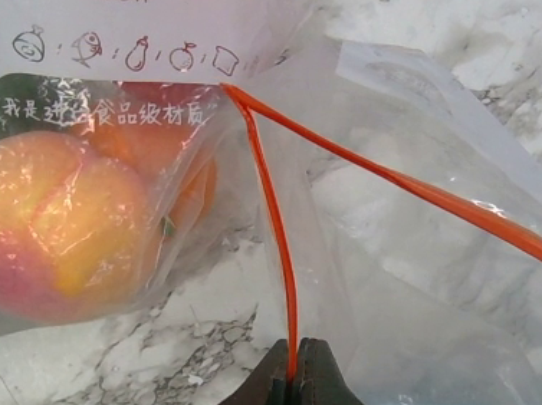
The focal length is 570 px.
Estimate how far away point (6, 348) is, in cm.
31.2
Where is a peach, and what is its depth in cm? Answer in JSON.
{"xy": [51, 234], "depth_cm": 21.4}
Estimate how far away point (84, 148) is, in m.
0.216
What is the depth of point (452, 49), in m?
0.385
